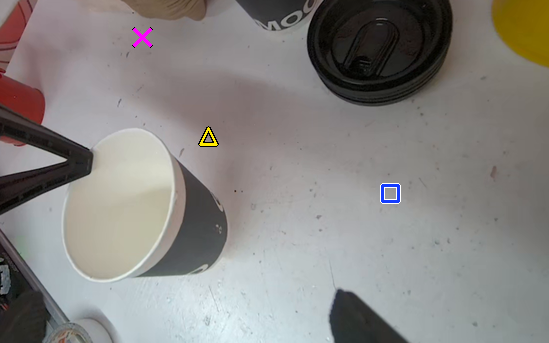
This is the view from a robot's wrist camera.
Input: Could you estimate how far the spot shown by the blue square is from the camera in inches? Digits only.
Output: 11.1
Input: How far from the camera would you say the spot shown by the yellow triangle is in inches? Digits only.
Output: 13.4
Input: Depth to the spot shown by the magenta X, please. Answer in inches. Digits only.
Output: 15.6
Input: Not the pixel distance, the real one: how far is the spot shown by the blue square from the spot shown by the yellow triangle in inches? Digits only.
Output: 6.6
